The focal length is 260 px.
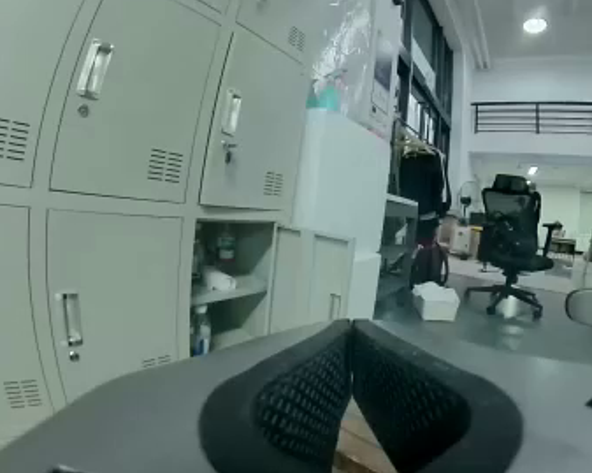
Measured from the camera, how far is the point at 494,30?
407.2 cm

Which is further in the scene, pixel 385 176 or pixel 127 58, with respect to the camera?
pixel 385 176

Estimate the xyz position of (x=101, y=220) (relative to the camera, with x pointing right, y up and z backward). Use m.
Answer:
(-0.369, 0.019, -0.465)

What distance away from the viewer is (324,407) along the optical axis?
0.090 m

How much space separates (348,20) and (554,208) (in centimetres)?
693.8

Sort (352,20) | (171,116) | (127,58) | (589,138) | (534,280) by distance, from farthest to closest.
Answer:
(589,138) → (534,280) → (352,20) → (171,116) → (127,58)

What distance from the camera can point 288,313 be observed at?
2.632 feet

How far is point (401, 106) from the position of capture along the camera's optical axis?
3.122 meters

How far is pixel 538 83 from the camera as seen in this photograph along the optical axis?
4.334 m

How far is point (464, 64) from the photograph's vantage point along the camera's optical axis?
4.909 metres

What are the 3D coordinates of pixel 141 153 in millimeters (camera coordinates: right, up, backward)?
(-312, 152, -491)

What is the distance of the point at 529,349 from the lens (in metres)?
1.263

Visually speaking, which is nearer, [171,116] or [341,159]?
[171,116]

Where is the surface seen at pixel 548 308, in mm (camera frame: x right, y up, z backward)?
(2366, -813, -1864)

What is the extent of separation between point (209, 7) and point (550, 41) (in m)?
8.129

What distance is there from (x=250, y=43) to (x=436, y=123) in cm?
521.8

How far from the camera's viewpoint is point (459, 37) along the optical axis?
4311 mm

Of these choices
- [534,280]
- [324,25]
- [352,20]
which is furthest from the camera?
[534,280]

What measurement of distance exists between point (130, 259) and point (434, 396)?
58.8 cm

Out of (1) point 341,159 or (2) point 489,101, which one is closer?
(1) point 341,159

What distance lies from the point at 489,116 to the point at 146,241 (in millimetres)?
7787

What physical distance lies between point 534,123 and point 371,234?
7099mm

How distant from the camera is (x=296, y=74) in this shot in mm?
721
